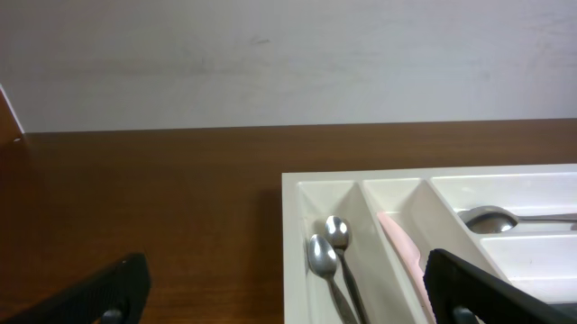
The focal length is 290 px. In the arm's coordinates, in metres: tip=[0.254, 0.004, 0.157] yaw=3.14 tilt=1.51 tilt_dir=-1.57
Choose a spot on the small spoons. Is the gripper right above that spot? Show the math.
Small spoons: at (329, 256)
Spot straight below the gripper: below the picture
Error right in the picture ~ 0.039 m
Error up in the picture ~ 0.143 m
Picture right, in the arm's axes = (cos(yaw), sin(yaw)) = (cos(3.14), sin(3.14)) = (-1.000, 0.002)
Picture up, in the arm's axes = (-sin(yaw), cos(yaw)) = (-0.002, -1.000)
Move = error right * picture right + error up * picture up = 0.039 * (-1.000, 0.002) + 0.143 * (-0.002, -1.000) = (-0.039, -0.143) m
Target = tip + move = (0.254, 0.004) + (-0.039, -0.143) = (0.215, -0.139) m
Length of the move = sqrt((-0.039)**2 + (-0.143)**2) = 0.148 m
Lined up (within 0.02 m)? 0.148 >= 0.02, so no
